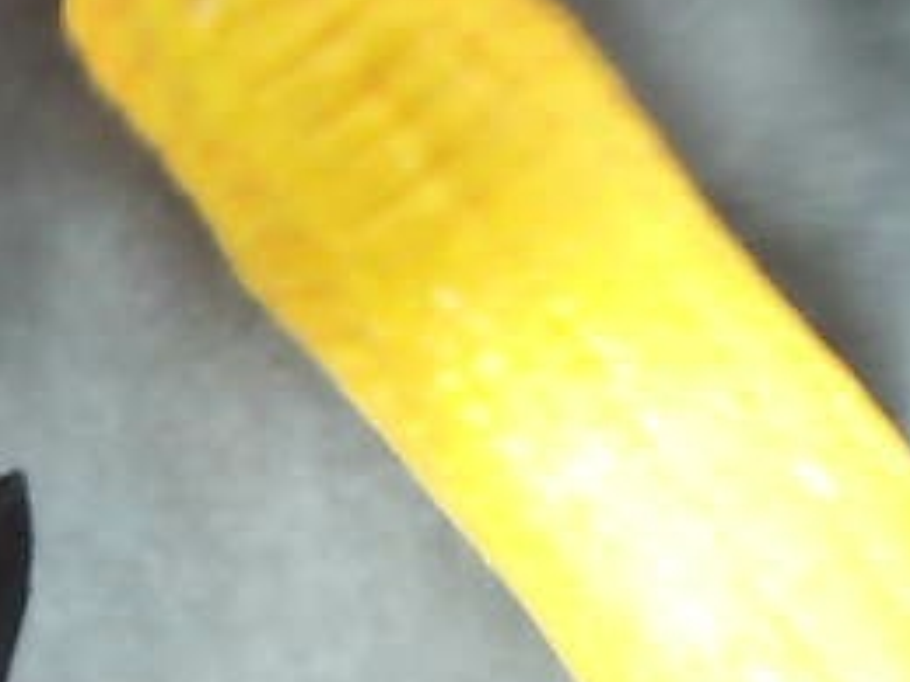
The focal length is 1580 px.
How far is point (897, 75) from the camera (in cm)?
19.7
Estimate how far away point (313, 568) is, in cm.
17.4
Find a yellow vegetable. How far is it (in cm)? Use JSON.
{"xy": [400, 134], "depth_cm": 13.6}
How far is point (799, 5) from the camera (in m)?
0.191
